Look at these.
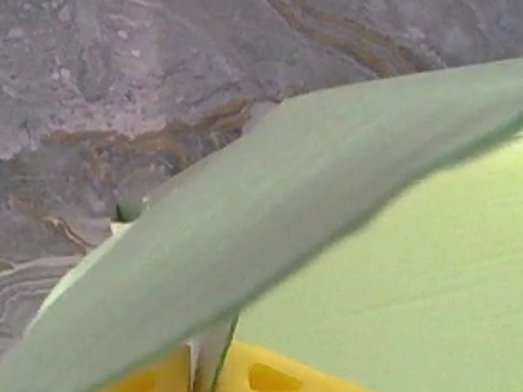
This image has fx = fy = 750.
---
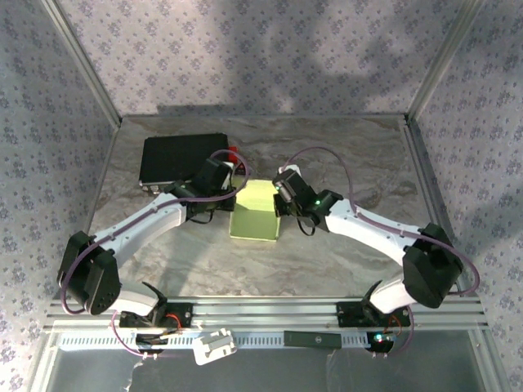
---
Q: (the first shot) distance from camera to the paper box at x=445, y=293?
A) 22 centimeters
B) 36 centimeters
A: A
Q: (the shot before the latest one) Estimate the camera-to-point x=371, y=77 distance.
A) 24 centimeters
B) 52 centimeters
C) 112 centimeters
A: A
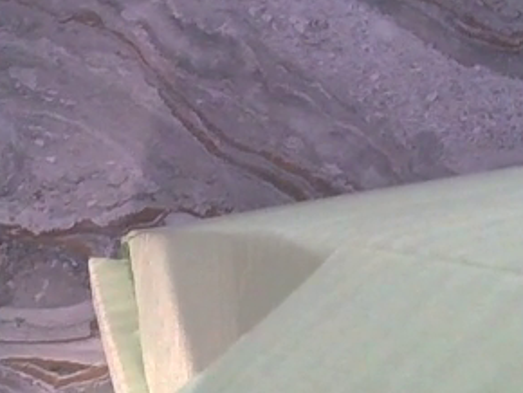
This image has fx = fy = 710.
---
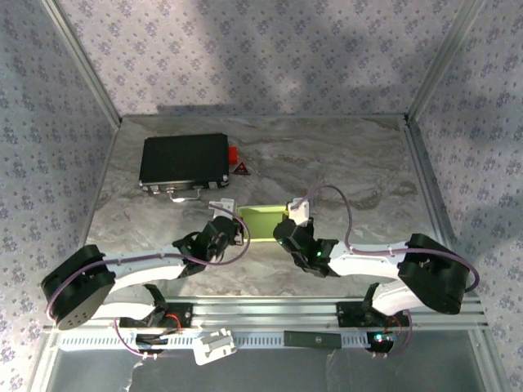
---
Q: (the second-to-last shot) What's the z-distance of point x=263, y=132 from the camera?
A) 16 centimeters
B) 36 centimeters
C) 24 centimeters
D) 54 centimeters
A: C
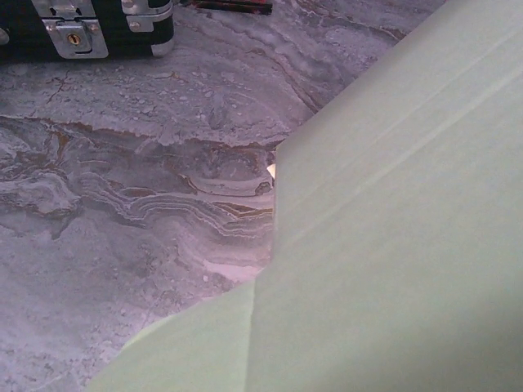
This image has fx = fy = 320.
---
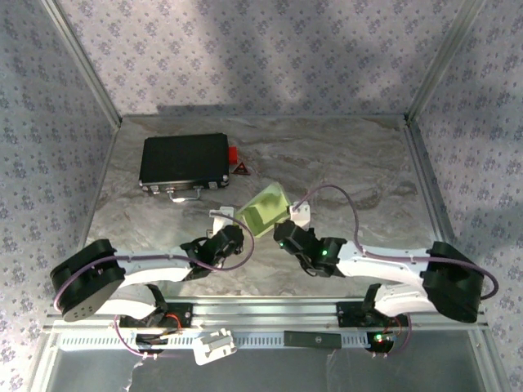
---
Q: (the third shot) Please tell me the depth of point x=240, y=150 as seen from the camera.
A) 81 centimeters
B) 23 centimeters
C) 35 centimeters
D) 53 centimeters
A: B
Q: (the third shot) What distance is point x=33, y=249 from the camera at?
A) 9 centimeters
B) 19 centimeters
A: B
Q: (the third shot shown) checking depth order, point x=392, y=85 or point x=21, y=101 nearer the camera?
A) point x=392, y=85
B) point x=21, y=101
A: B
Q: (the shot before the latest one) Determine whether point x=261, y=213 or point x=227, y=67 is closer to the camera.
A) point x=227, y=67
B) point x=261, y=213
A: B
